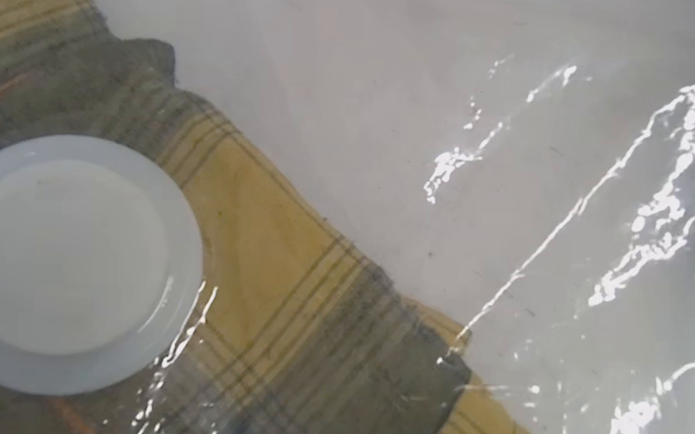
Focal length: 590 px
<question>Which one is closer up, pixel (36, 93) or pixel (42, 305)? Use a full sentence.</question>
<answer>In this photo, of pixel (36, 93) and pixel (42, 305), the one closer to the camera is pixel (42, 305).</answer>
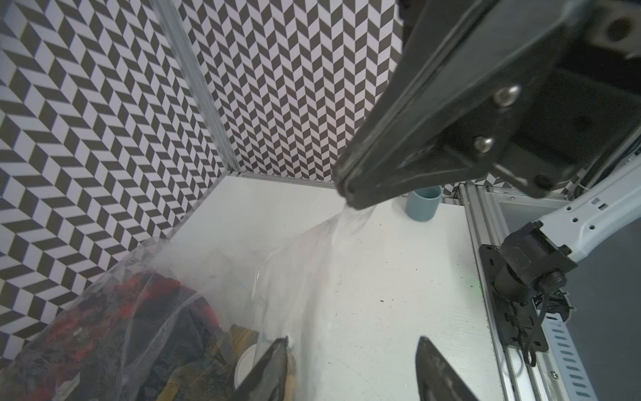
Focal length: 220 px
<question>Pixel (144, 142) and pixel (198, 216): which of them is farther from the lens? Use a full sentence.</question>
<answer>As for pixel (144, 142) and pixel (198, 216), the farther away is pixel (198, 216).</answer>
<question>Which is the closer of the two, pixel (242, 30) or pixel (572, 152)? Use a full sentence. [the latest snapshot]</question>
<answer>Comparing pixel (242, 30) with pixel (572, 152), the nearer to the camera is pixel (572, 152).</answer>
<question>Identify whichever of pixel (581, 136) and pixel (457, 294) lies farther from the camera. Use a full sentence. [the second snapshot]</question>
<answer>Comparing pixel (457, 294) and pixel (581, 136), the more distant object is pixel (457, 294).</answer>
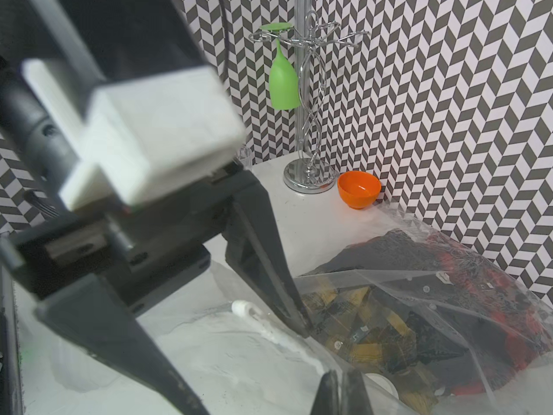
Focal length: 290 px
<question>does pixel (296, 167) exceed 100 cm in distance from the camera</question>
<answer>nope</answer>
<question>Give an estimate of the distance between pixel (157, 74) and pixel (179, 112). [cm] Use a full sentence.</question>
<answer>The direct distance between pixel (157, 74) and pixel (179, 112) works out to 1.0 cm.</answer>
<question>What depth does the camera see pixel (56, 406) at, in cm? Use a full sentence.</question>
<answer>From where the picture was taken, pixel (56, 406) is about 41.6 cm away.</answer>
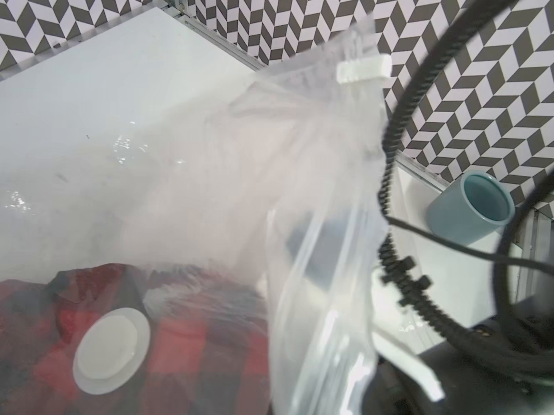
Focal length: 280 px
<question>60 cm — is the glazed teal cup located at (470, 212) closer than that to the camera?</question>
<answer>yep</answer>
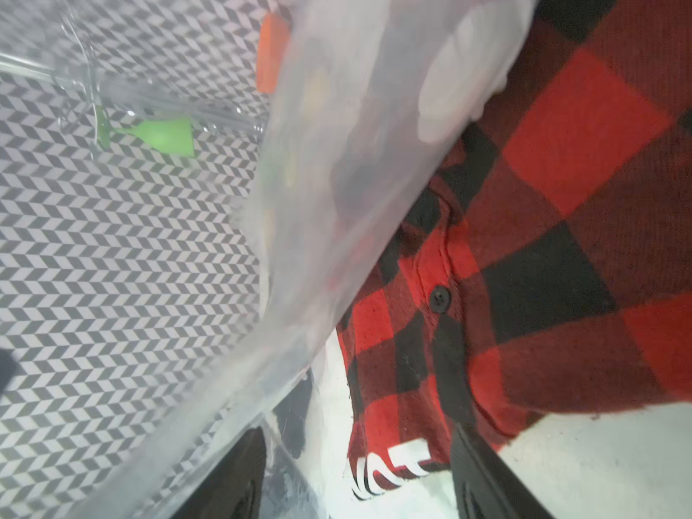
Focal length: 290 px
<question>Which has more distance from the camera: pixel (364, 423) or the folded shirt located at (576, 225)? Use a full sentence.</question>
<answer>Between the folded shirt located at (576, 225) and pixel (364, 423), the object deeper in the scene is pixel (364, 423).</answer>
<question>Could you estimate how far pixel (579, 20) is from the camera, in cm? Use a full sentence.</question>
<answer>The distance between the lens and pixel (579, 20) is 12.8 cm.</answer>
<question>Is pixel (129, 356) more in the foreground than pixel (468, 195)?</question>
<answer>nope</answer>
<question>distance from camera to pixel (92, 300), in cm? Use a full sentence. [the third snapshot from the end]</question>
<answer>Looking through the camera, pixel (92, 300) is about 11.6 cm away.</answer>
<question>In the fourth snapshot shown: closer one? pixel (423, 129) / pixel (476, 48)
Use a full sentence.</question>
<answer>In the comparison between pixel (423, 129) and pixel (476, 48), the closer to the camera is pixel (476, 48).</answer>
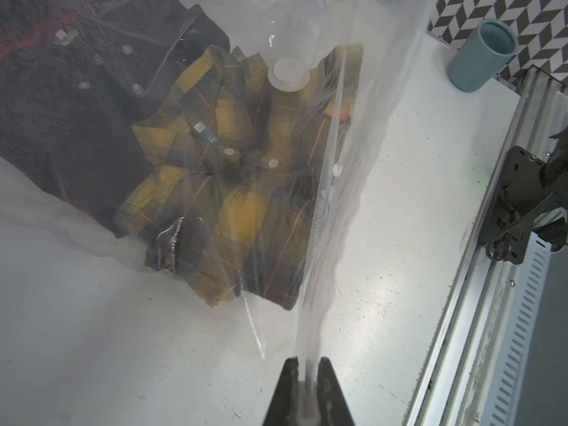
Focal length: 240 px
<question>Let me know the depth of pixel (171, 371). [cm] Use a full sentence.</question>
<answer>Seen from the camera, pixel (171, 371) lies at a depth of 26.7 cm.</answer>
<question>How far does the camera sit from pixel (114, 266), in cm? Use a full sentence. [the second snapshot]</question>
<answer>The range from the camera to pixel (114, 266) is 45.1 cm.</answer>
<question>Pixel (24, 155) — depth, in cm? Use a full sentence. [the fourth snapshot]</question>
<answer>Measured from the camera, pixel (24, 155) is 32.7 cm away.</answer>
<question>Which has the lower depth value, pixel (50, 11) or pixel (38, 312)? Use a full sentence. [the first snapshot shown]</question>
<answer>Comparing how far pixel (50, 11) and pixel (38, 312) are from the camera, the nearer is pixel (38, 312).</answer>
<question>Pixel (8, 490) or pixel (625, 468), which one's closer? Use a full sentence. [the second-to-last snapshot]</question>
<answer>When pixel (625, 468) and pixel (8, 490) are compared by distance to the camera, the closer is pixel (625, 468).</answer>
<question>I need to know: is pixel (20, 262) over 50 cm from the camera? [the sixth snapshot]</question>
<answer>nope</answer>
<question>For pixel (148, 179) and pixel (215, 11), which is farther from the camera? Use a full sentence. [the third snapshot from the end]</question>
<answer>As for pixel (148, 179) and pixel (215, 11), the farther away is pixel (215, 11).</answer>
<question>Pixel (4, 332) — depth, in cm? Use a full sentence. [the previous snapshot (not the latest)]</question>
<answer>Measured from the camera, pixel (4, 332) is 47.4 cm away.</answer>
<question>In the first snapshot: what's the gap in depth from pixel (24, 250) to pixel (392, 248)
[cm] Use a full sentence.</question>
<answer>Subtracting the depth of pixel (24, 250) from that of pixel (392, 248) gives 3.0 cm.</answer>
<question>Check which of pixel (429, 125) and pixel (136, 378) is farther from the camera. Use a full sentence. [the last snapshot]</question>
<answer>Checking pixel (429, 125) against pixel (136, 378), the farther from the camera turns out to be pixel (429, 125).</answer>
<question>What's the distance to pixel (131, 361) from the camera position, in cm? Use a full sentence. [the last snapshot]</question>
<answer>The estimated depth of pixel (131, 361) from the camera is 26.7 cm.</answer>
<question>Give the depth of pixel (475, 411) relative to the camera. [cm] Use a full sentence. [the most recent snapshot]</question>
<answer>Pixel (475, 411) lies at roughly 27.7 cm from the camera.</answer>
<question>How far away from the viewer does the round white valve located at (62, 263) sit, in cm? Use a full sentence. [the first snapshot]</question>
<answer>The z-distance from the camera to the round white valve located at (62, 263) is 14.4 cm.</answer>
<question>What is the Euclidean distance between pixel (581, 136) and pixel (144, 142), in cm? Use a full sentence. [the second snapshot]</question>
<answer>The actual distance between pixel (581, 136) and pixel (144, 142) is close to 64.3 cm.</answer>
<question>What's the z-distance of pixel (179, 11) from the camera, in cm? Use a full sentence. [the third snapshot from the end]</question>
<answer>Pixel (179, 11) lies at roughly 53.8 cm from the camera.</answer>
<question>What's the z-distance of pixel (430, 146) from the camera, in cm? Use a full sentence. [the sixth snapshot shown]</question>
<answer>The estimated depth of pixel (430, 146) from the camera is 40.4 cm.</answer>
